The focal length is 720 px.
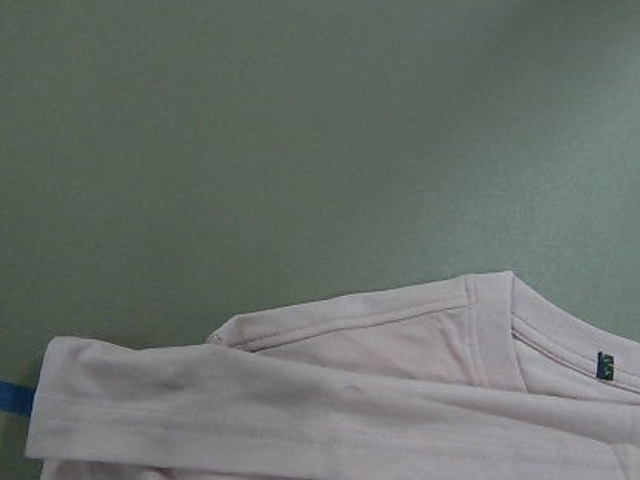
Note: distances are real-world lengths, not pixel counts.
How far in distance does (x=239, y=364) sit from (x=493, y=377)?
11.0cm

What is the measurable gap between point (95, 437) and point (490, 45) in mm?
272

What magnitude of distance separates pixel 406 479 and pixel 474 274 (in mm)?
97

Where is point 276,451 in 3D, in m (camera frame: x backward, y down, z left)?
(-0.274, 0.081, 0.017)

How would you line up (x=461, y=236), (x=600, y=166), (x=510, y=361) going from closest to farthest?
(x=510, y=361) < (x=461, y=236) < (x=600, y=166)

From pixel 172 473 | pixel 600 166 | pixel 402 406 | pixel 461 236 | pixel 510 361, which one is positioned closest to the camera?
pixel 172 473

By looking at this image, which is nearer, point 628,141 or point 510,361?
point 510,361

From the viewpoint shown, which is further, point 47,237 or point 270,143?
point 270,143

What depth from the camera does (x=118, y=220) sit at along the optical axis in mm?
305

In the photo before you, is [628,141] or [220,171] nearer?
[220,171]

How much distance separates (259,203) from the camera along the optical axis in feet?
1.050

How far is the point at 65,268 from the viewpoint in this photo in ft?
0.961

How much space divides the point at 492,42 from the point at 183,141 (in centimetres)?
17.4

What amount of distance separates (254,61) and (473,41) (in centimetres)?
11.8

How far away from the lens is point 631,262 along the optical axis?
345 millimetres

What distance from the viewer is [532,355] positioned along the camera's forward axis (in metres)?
0.315

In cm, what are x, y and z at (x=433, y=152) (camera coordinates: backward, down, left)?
(-34.8, -4.2, -5.5)

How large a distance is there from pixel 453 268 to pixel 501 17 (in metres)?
0.155

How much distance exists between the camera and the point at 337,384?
0.950 feet

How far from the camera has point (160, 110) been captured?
32.9cm

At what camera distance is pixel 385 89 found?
0.358 m

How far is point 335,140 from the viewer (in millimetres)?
340

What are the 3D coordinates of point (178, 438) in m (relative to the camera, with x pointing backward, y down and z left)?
(-0.268, 0.074, 0.052)
